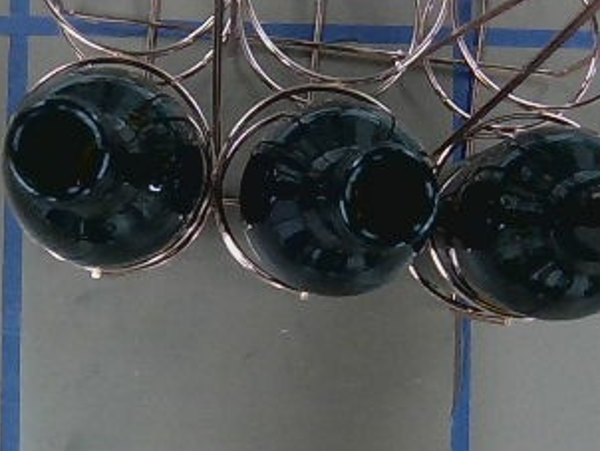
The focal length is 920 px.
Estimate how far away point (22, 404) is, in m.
0.480
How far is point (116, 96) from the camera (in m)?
0.311
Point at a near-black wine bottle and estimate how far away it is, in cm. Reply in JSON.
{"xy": [108, 175], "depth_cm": 23.2}
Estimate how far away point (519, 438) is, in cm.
49.0
